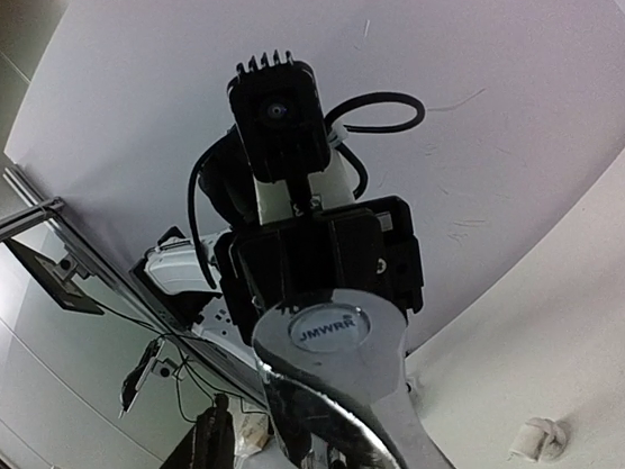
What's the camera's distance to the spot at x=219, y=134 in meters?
Roughly 0.631 meters.
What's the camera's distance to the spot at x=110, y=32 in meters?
Roughly 0.586 meters.
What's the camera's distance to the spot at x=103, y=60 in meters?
Roughly 0.608 meters.
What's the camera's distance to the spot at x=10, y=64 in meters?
Roughly 0.987 meters.
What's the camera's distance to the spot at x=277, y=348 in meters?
Roughly 0.069 meters.
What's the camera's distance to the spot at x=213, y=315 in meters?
Roughly 0.516 meters.
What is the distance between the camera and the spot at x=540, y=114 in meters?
Roughly 0.539 meters.
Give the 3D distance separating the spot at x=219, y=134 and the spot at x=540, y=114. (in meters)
Roughly 0.539 meters.
